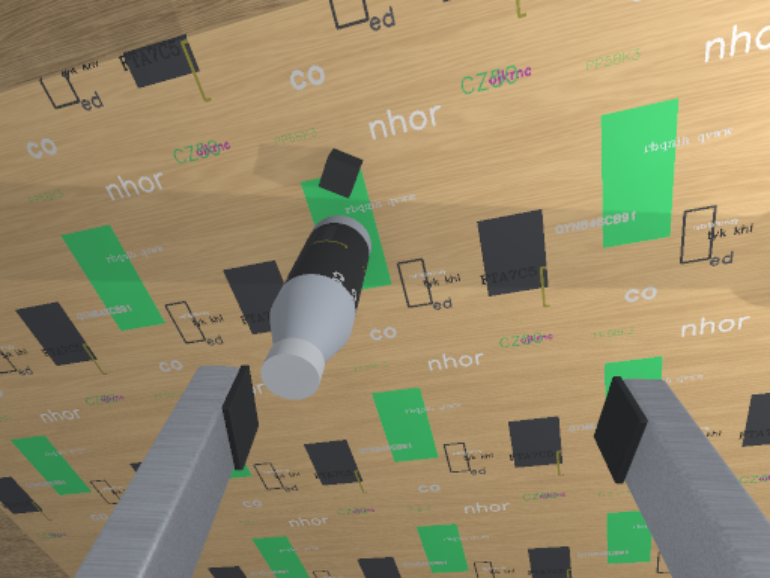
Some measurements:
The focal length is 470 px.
[request] how much to nudge the hand left or right for the spot at (706, 355)
(in centimeters) Roughly is fine.
[reply] right 25
[request] how much to nudge the hand left or right for the cube
(in centimeters) Roughly is fine.
[reply] left 5
[request] how much to nudge the hand left or right for the bottle
(in centimeters) Roughly is fine.
[reply] left 5
[request] how much to nudge the hand left or right for the spot at (614, 345)
(in centimeters) Roughly is fine.
[reply] right 18
[request] how much to nudge the hand left or right for the spot at (602, 234)
(in centimeters) Roughly is fine.
[reply] right 14
